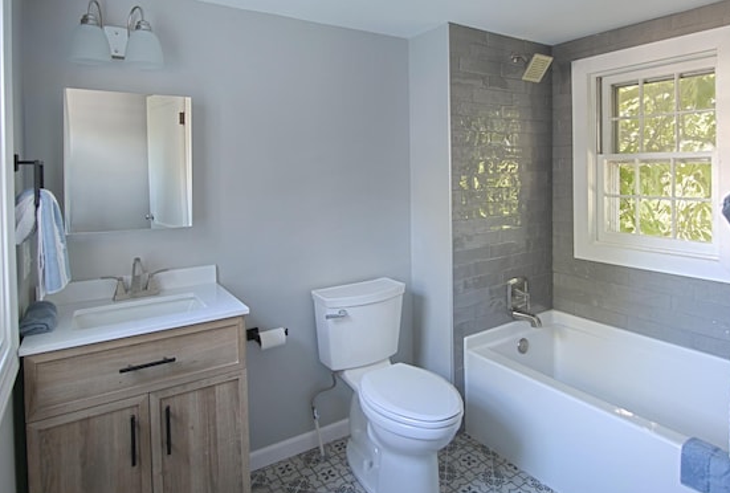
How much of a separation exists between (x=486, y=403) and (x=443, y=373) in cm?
29

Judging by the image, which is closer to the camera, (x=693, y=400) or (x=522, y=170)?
(x=693, y=400)

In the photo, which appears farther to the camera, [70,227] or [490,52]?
[490,52]

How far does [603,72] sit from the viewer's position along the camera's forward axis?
3005 mm

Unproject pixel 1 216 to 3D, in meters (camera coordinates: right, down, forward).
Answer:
(-1.04, -0.09, 1.57)

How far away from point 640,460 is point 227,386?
1.63 meters

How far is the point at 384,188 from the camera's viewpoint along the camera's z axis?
3.01m

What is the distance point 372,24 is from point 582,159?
1454 millimetres

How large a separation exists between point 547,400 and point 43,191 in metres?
2.21

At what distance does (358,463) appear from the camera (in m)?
2.60

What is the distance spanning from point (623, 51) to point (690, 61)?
35 centimetres

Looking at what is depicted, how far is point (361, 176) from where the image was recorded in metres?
2.91

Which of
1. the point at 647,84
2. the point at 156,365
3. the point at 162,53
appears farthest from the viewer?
the point at 647,84

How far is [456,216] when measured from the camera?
2866 mm

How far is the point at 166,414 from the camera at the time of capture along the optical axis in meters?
1.92

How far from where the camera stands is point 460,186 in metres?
2.86

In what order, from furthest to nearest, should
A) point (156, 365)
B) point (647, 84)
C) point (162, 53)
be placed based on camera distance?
1. point (647, 84)
2. point (162, 53)
3. point (156, 365)

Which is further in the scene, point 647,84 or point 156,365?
point 647,84

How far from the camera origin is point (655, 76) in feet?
9.37

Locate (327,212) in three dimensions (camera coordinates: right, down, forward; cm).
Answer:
(-19, -18, 282)

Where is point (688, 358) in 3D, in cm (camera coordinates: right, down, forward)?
(166, 57, 270)

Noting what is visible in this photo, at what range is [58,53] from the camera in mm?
2121

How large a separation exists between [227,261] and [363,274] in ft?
2.52
